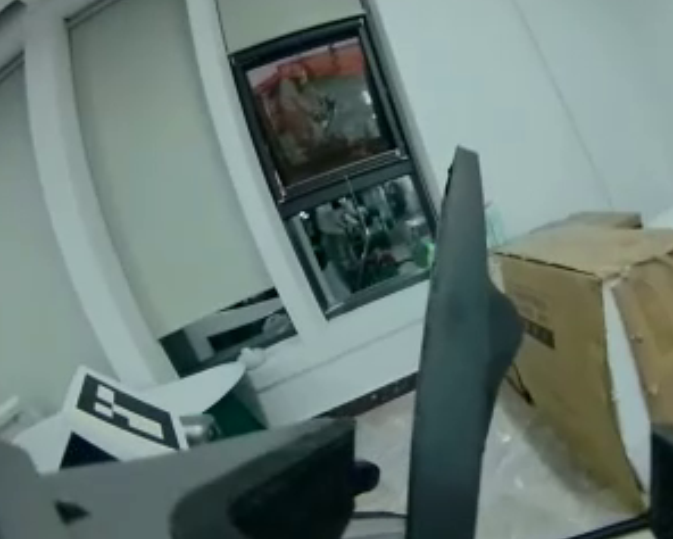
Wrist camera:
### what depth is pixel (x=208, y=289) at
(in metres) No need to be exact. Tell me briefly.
Maybe 1.9 metres.

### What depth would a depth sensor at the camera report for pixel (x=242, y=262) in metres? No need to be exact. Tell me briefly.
It's 1.8 metres away.

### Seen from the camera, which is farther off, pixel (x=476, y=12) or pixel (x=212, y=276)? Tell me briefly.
Pixel (x=212, y=276) is deeper.

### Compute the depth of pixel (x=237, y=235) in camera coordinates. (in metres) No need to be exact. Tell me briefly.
Somewhere near 1.8 metres.

